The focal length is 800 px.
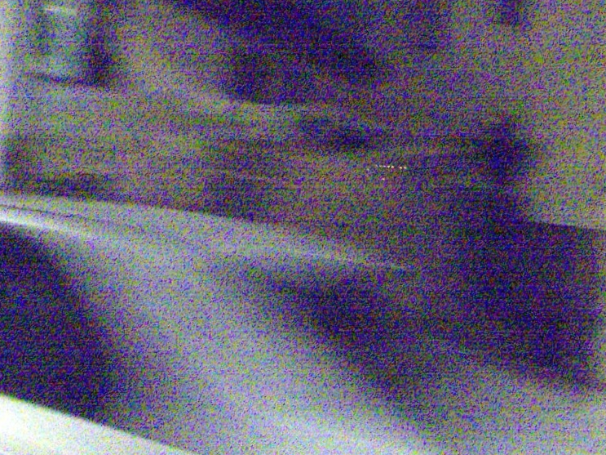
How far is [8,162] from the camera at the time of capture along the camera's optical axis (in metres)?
7.77

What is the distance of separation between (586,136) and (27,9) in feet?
43.3

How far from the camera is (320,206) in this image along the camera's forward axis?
6404 mm

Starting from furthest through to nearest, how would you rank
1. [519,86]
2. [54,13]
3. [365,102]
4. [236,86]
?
[519,86]
[365,102]
[236,86]
[54,13]

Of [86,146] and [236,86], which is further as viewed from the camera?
[236,86]

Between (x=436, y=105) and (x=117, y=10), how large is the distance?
8448mm

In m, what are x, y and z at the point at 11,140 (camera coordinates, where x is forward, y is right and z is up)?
(7.76, -2.89, 0.82)

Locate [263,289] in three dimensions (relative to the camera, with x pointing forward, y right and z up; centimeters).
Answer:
(201, -10, -15)

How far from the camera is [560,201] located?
17488 mm

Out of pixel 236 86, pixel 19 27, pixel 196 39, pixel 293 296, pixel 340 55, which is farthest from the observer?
pixel 340 55

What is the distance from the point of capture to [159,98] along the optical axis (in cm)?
993

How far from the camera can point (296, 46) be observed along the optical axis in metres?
12.3

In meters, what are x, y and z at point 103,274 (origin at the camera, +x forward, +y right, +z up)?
(1.93, -0.49, -0.11)

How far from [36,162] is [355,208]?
331 cm

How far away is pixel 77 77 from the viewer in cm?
865

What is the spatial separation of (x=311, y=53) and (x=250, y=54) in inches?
59.7

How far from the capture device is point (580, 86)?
17624 mm

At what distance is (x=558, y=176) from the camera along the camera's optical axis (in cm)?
1743

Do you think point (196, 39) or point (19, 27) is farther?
point (196, 39)

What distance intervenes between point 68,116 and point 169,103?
1796mm

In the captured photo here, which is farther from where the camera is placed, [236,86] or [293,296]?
[236,86]

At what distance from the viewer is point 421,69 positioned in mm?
15746

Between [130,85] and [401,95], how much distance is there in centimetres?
737
